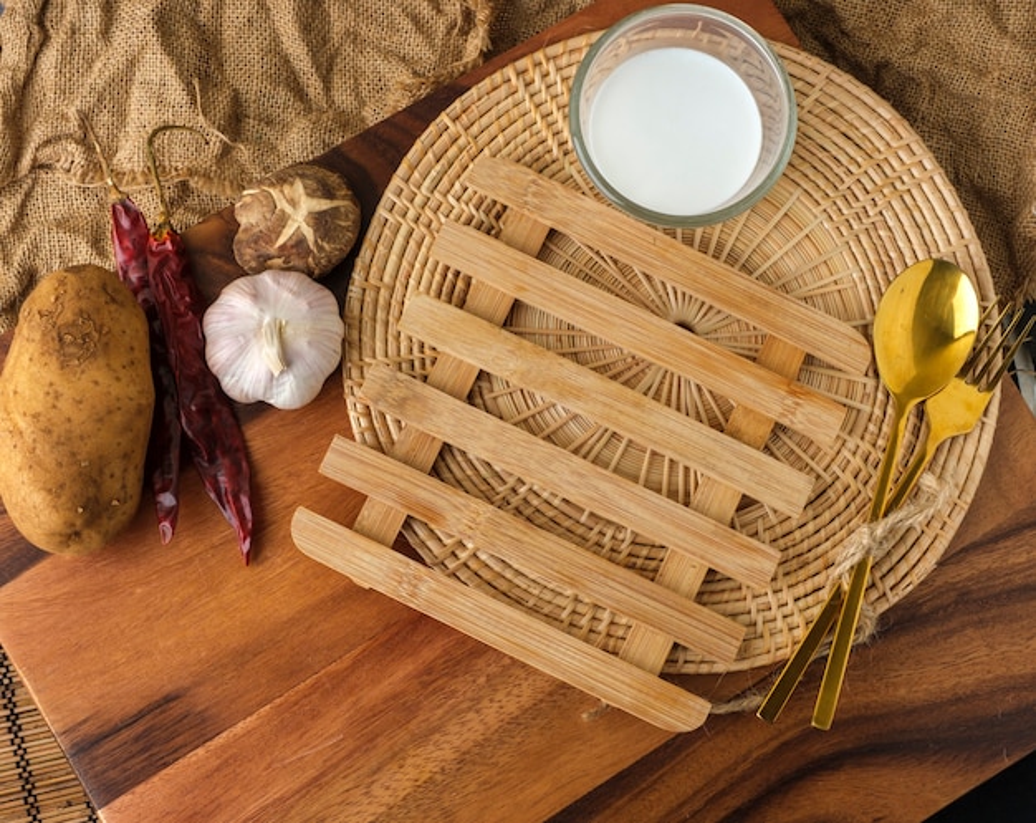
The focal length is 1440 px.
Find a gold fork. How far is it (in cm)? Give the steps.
Position in the image: (942, 426)
Endpoints: (770, 721), (1018, 310)
Size in pixels = √((1018 − 770)² + (721 − 310)²) = 480 px
Physical size ≈ 20.1 cm
Distance from the camera = focal length × physical size ÷ size in pixels = 1440 × 20.1 ÷ 480 = 60.3 cm
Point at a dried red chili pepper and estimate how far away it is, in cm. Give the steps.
Position in the image: (196, 375)
Endpoints: (149, 136), (245, 560)
Size in pixels = √((245 − 149)² + (560 − 136)²) = 435 px
Physical size ≈ 18.8 cm
Distance from the camera = focal length × physical size ÷ size in pixels = 1440 × 18.8 ÷ 435 = 62.2 cm
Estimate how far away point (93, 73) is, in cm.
77.2
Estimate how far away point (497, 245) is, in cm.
60.8
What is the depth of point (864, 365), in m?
0.603
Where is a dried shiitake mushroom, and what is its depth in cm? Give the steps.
Position in the image: (297, 221)
Endpoints: (234, 242), (358, 201)
Size in pixels = √((358 − 234)² + (242 − 201)²) = 131 px
Physical size ≈ 5.6 cm
Distance from the camera = focal length × physical size ÷ size in pixels = 1440 × 5.6 ÷ 131 = 61.6 cm
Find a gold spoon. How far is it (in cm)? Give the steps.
Position in the image: (911, 376)
Endpoints: (815, 724), (944, 260)
Size in pixels = √((944 − 815)² + (724 − 260)²) = 482 px
Physical size ≈ 20.0 cm
Distance from the camera = focal length × physical size ÷ size in pixels = 1440 × 20.0 ÷ 482 = 59.8 cm
